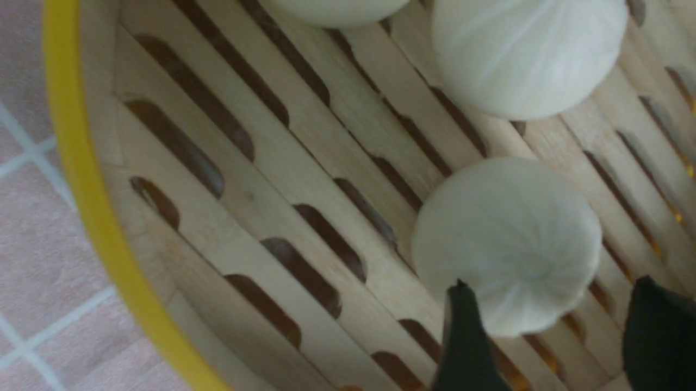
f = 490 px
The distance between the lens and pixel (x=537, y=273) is 133 mm.
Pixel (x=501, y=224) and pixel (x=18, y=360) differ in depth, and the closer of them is pixel (x=501, y=224).
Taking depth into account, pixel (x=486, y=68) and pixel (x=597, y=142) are 65 mm apart.
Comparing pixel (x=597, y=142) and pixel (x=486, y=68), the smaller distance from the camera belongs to pixel (x=486, y=68).
